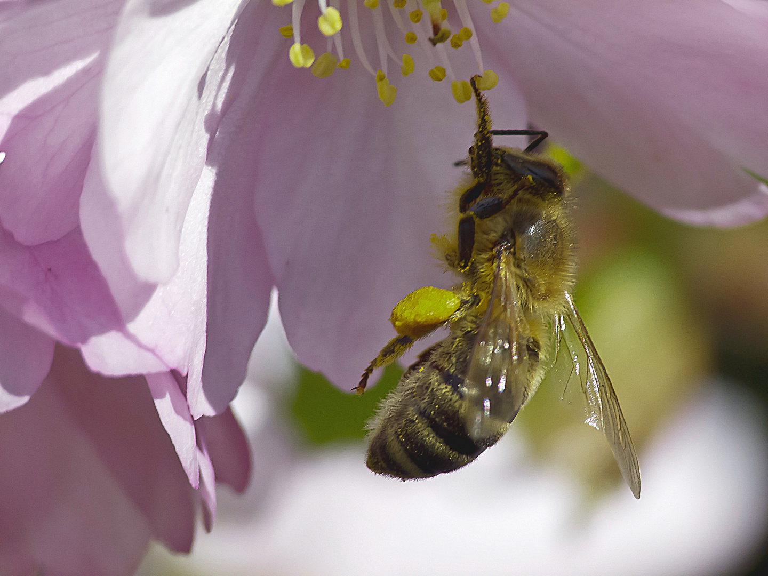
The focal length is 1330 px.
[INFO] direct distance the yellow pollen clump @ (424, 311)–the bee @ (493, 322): 3 mm
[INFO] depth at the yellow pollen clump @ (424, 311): 50 mm
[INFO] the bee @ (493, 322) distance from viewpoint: 48 mm
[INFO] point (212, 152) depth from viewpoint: 48 mm
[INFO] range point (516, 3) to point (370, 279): 12 mm
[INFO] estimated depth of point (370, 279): 53 mm
